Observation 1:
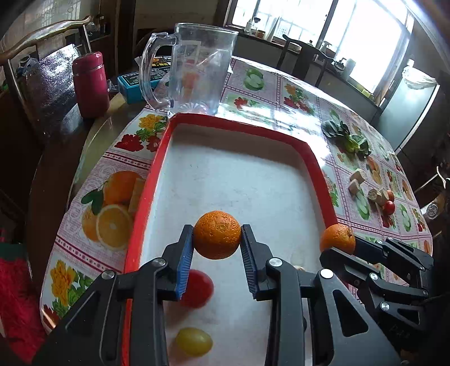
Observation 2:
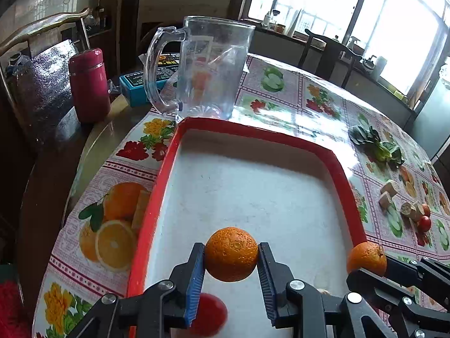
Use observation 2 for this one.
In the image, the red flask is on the left.
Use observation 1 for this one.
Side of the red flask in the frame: left.
